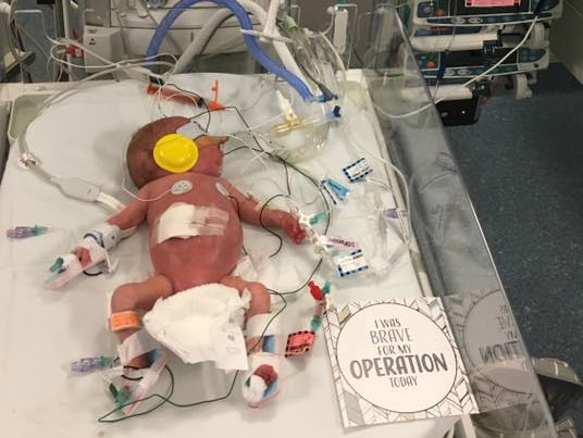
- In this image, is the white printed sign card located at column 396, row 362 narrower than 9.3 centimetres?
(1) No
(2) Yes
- (1)
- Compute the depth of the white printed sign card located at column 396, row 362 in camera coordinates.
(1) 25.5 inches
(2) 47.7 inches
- (2)
